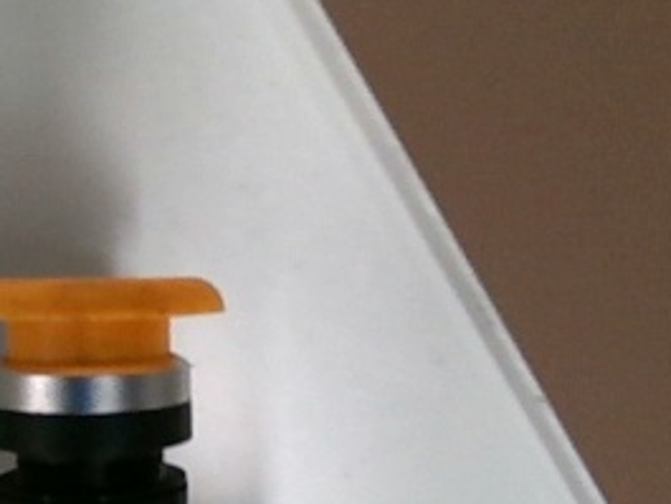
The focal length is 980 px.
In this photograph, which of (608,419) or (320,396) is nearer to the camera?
(320,396)

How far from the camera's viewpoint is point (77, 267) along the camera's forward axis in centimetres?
18.0

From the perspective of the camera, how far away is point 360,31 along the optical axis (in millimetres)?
409

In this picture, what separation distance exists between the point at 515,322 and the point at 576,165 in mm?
70

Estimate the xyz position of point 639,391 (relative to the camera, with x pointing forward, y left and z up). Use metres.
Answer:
(0.428, -0.124, -0.058)

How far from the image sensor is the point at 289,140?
0.193 m

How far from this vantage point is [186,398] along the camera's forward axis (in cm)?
14.2

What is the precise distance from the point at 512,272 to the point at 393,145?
2.80 inches

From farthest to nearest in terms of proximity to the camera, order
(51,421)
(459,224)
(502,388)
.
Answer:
(459,224) → (502,388) → (51,421)

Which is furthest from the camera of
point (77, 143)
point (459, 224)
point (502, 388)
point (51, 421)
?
point (459, 224)

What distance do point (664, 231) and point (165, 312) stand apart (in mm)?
336

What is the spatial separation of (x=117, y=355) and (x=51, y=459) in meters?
0.017

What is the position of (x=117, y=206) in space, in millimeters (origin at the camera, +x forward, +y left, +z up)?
(183, 41, 9)

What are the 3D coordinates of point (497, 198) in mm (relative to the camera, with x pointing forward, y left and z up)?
(419, -64, 21)

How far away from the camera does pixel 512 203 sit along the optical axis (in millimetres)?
420

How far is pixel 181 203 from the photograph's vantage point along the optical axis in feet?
0.611

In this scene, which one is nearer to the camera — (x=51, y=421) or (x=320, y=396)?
(x=51, y=421)

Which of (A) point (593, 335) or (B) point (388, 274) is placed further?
(A) point (593, 335)

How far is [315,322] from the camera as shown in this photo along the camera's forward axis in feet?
0.632

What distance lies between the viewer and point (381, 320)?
0.645 ft

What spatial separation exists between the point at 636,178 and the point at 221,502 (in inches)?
11.70

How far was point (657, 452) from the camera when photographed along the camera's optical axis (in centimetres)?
42.9

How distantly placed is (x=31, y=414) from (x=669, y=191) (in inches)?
14.11
